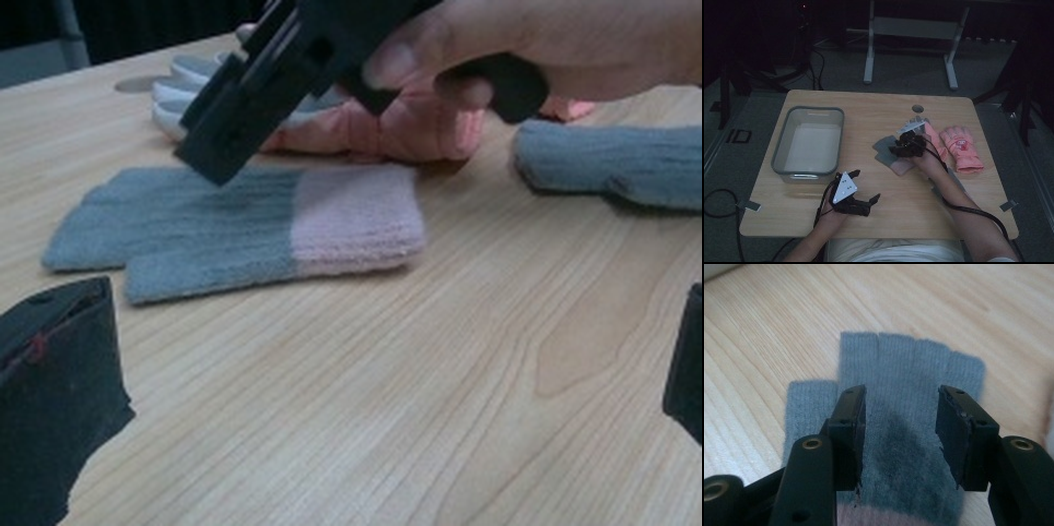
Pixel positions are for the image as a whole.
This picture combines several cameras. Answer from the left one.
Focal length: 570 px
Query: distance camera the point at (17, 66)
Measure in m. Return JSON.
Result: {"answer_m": 1.494}
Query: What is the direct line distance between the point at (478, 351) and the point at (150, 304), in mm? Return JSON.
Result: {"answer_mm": 122}
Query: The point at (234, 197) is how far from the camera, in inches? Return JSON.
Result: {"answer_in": 10.5}
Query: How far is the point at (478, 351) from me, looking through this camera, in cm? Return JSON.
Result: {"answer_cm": 19.0}
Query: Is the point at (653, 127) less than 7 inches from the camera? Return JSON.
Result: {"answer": false}
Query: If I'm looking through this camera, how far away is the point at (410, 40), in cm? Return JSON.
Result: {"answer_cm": 21.5}
